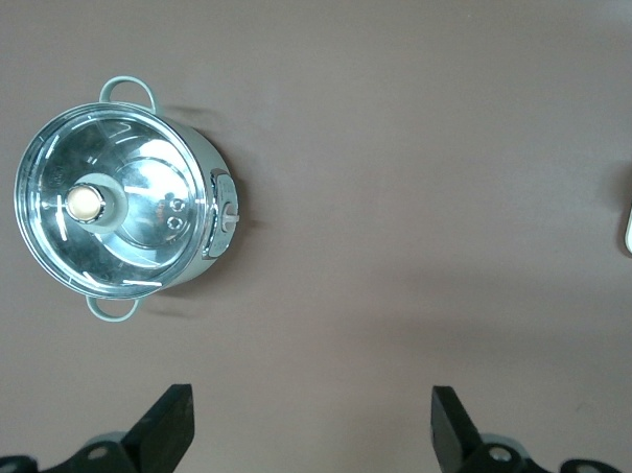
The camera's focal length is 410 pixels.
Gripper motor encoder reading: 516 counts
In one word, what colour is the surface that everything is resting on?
Grey
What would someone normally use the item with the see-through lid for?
Cooking food
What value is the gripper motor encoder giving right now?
516 counts
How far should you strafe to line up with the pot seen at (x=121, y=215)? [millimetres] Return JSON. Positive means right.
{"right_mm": -241}
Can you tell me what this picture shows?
A pale electric cooking pot with a clear lid sits on a plain greyish surface, with two black gripper fingers at the bottom edge and a bit of a white object at the right edge.
